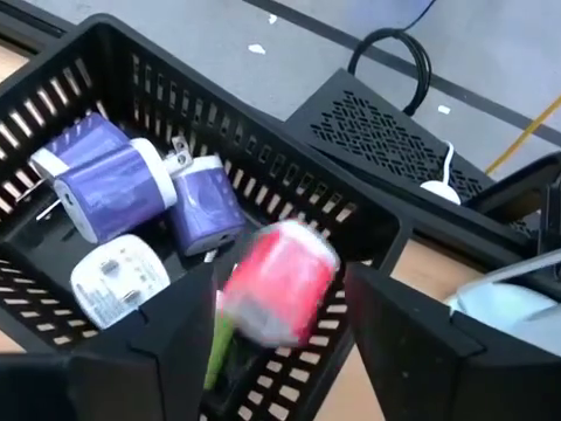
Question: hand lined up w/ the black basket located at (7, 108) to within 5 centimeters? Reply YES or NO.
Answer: NO

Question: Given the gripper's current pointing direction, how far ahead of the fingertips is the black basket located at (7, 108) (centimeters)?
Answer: 5.0

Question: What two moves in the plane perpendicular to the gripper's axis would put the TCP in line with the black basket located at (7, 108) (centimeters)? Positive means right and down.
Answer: [-9.9, -4.3]

